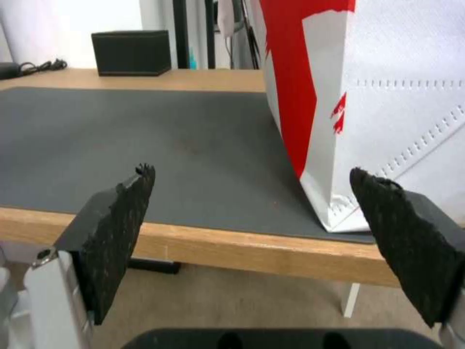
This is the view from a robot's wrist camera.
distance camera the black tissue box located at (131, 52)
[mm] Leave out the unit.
714
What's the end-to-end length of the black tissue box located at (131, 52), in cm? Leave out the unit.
23.2
